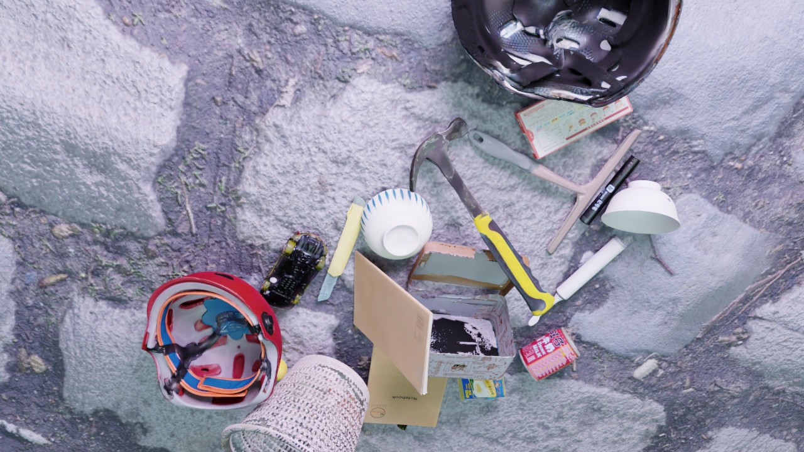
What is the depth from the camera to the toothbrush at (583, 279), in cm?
101.7
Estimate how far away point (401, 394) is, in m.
1.06
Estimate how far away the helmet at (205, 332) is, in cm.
93.4
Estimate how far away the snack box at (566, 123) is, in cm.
85.4
